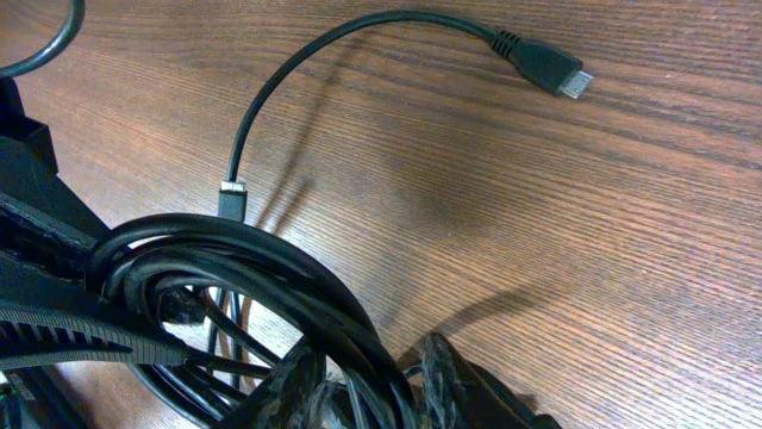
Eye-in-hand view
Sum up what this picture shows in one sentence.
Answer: Black gripper parts are beside a coiled black cable over a brown wood-grain surface, with a connector on a curved lead lying further away.
Move the end effector until it points at the small metal-tipped plug at 560,69 — how far in each direction, sideways and vertical? Use a full sentence.
Answer: To line the gripper up with the small metal-tipped plug at 560,69, it should move 8 cm right and 6 cm up.
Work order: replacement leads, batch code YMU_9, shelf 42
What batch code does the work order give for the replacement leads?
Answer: YMU_9
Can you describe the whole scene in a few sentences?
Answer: A bundle of black cable is looped up in the lower left, next to dark gripper parts, one of them ridged. A cable end with a metal-tipped connector curves away across a brown surface with a wood-grain pattern. Soft shadows fall across the surface.
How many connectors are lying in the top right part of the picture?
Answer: Just one
